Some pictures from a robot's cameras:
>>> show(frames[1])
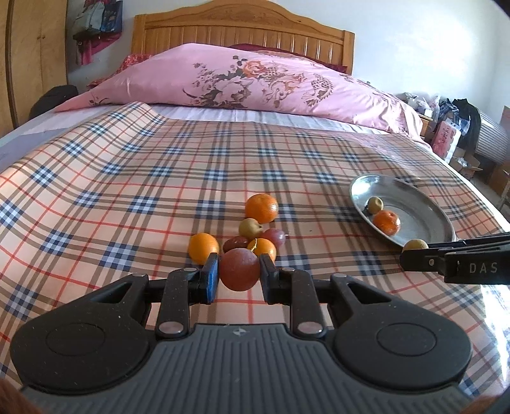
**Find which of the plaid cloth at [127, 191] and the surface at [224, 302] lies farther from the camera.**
the plaid cloth at [127, 191]

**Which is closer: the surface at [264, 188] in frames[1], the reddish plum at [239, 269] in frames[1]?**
the reddish plum at [239, 269] in frames[1]

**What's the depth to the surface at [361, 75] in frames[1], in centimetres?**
181 centimeters

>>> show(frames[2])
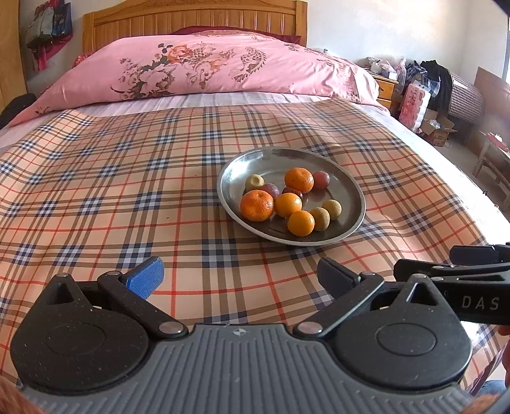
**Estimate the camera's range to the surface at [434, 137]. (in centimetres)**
179 centimeters

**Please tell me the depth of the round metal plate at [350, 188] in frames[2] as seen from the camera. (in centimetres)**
34 centimeters

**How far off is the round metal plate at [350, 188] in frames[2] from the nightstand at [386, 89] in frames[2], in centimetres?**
209 centimeters

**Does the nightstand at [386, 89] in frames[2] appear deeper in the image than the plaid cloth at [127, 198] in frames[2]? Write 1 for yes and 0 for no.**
1

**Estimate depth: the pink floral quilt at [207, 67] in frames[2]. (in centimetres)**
76 centimeters

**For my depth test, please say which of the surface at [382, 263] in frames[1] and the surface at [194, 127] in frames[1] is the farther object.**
the surface at [194, 127] in frames[1]

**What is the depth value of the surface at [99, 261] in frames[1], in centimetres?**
23 centimeters

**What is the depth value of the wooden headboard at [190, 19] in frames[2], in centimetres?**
148 centimeters

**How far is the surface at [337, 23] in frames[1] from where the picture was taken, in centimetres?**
155 centimeters

